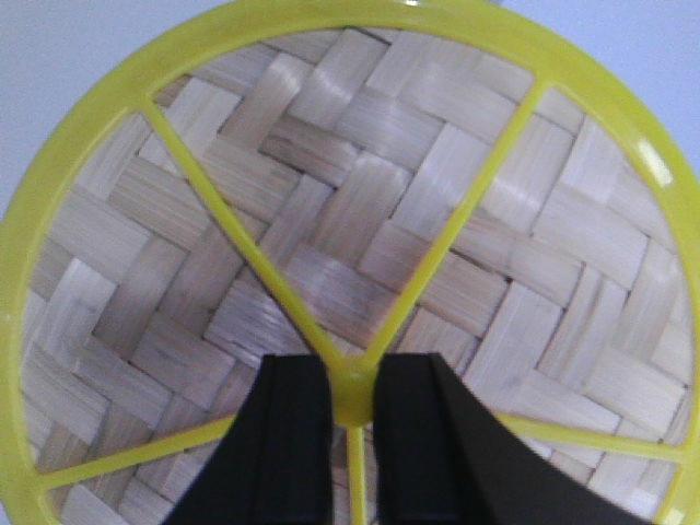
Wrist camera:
### Estimate depth: the surface at (610, 136). (in cm)
14

### Estimate depth: the surface at (644, 144). (in cm)
14

### Estimate depth: the surface at (666, 205). (in cm)
14

### Estimate depth: the surface at (400, 265). (in cm)
13

### Estimate depth: the surface at (326, 348). (in cm)
13

### Estimate depth: the surface at (218, 275). (in cm)
13

### Work out how far the surface at (353, 328) is from the camera's viewpoint. (in cm)
13

### Distance between the surface at (400, 265) and the surface at (326, 348) please
(in cm)
3

